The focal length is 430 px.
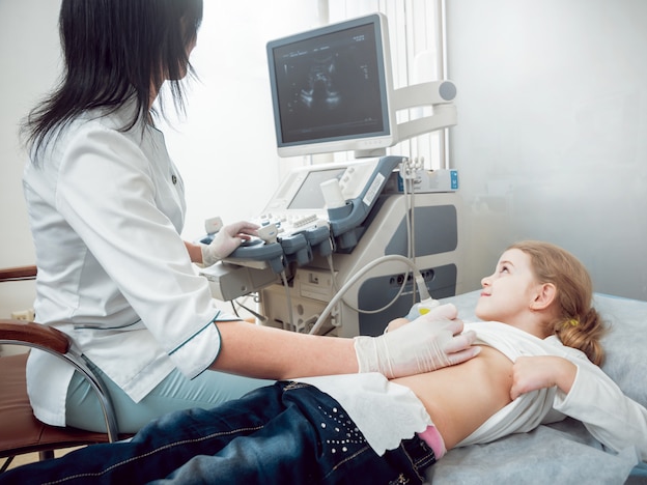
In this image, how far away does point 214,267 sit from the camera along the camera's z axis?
1.37 meters

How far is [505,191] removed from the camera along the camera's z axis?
1.94 metres

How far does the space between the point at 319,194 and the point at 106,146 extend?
97 centimetres

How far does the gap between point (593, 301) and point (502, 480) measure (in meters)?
0.77

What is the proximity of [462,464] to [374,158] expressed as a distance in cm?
109

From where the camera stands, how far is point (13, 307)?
7.64 ft

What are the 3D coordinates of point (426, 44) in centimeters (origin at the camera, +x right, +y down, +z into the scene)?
(51, -99, 216)

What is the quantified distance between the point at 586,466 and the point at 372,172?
1.01 m

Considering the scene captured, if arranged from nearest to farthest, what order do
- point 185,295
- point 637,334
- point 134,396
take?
point 185,295
point 134,396
point 637,334

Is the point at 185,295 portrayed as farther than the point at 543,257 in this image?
No

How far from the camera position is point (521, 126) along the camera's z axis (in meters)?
1.83

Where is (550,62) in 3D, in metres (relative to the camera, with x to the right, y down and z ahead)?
(0.88, -0.70, 1.68)

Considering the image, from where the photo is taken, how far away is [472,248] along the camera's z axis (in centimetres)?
214

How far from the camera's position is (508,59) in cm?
184

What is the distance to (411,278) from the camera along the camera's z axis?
5.22ft

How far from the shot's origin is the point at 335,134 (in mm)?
1658

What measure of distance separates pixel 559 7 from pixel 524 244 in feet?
3.35

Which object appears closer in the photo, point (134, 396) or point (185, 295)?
point (185, 295)

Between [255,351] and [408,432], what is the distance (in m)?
0.29

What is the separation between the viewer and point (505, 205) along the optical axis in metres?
1.95

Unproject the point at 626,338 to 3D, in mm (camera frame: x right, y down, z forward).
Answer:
(736, 233, 1052)

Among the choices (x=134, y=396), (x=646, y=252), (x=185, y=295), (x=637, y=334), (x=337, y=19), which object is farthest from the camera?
(x=337, y=19)

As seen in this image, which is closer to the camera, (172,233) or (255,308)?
(172,233)
